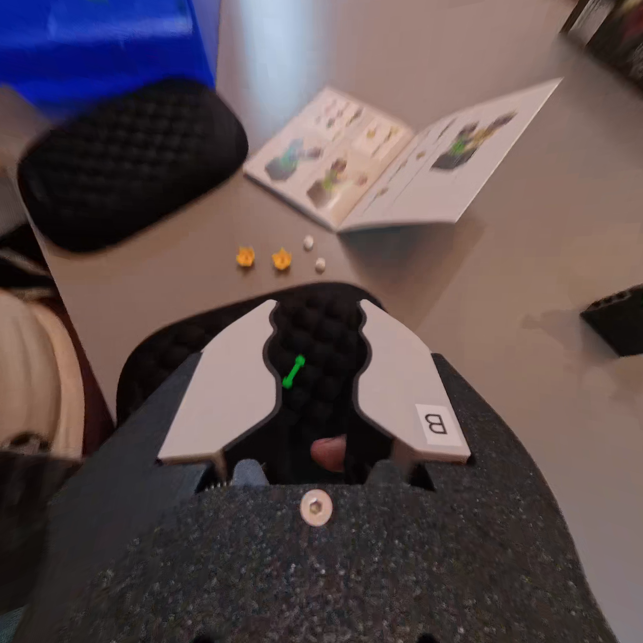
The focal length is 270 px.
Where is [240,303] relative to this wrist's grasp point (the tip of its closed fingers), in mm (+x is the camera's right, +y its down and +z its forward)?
(-53, -4, 37)

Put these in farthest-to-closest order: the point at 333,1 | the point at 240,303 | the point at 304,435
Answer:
1. the point at 333,1
2. the point at 240,303
3. the point at 304,435

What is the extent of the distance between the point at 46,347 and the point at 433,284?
0.310 meters

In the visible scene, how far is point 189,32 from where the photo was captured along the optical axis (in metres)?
0.212

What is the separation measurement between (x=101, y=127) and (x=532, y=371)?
15.09 inches

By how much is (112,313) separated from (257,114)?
0.712 ft

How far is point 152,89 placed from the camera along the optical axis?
0.238 meters

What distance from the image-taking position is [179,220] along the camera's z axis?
222 millimetres

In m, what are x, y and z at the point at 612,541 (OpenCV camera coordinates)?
(0.162, 0.123, 0.150)

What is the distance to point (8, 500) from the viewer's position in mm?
145

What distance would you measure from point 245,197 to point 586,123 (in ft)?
1.000

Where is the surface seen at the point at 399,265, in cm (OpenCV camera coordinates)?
(5.9, -4.3, 20.5)

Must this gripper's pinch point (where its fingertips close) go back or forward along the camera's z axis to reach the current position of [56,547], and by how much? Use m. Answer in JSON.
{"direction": "back", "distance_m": 0.097}

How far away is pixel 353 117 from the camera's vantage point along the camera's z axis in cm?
24.2

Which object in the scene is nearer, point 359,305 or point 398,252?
point 359,305

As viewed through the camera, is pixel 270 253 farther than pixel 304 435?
Yes

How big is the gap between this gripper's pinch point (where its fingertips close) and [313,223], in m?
0.102

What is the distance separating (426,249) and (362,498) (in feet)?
0.639

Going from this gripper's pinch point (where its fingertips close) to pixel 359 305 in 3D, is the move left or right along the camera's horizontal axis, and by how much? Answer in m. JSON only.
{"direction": "right", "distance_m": 0.019}

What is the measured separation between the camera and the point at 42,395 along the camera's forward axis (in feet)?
0.656

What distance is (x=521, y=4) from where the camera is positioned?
284 millimetres

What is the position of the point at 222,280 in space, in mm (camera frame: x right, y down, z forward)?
(-75, -31, 206)

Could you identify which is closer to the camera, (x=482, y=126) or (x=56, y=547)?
(x=56, y=547)

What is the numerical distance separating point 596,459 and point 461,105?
0.296 meters

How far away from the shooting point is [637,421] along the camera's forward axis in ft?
0.551

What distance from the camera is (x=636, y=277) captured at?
0.196 m

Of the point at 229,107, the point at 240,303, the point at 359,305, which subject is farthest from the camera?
the point at 229,107
